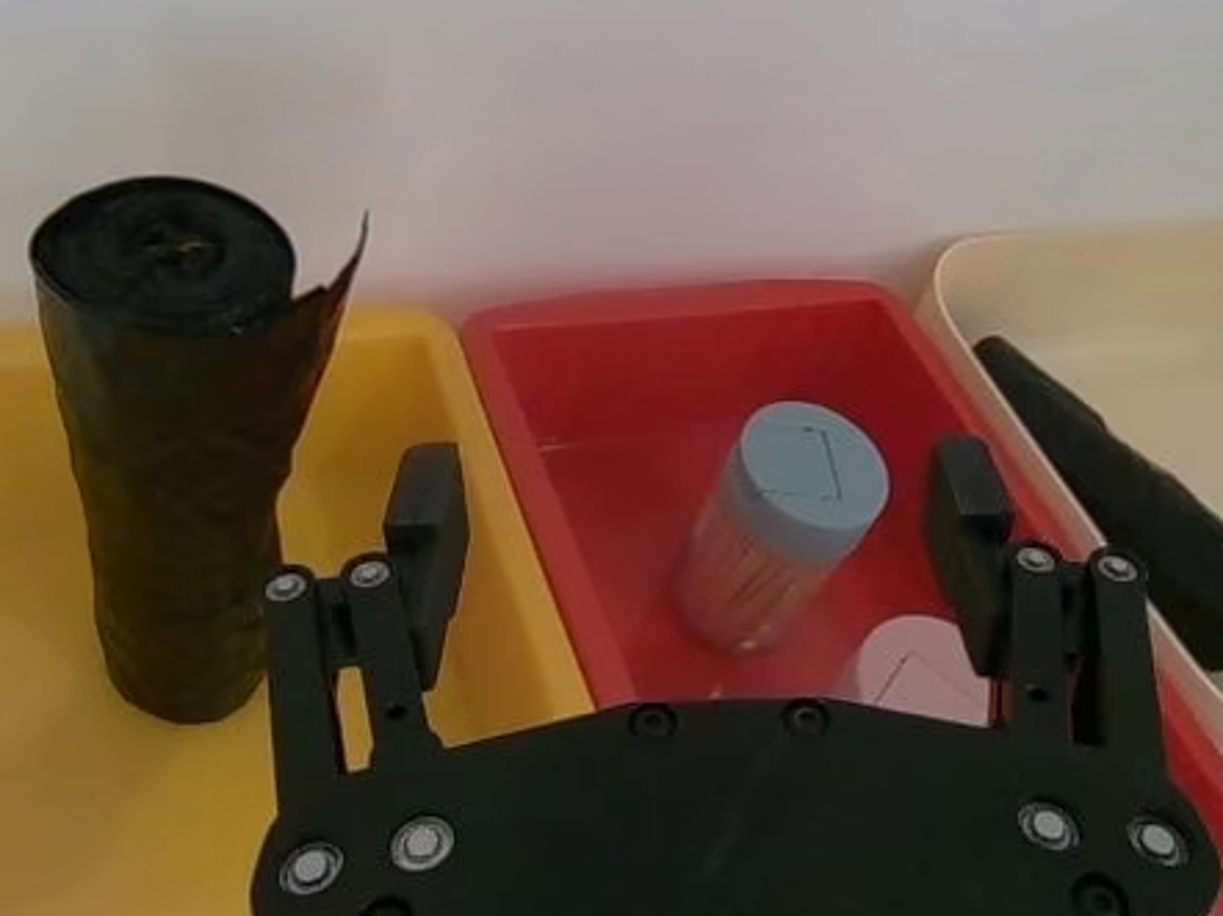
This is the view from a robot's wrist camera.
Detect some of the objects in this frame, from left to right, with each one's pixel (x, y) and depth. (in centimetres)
1. black plastic bag roll: [186, 363], 20.5 cm
2. clear bottle with gray lid: [803, 485], 33.1 cm

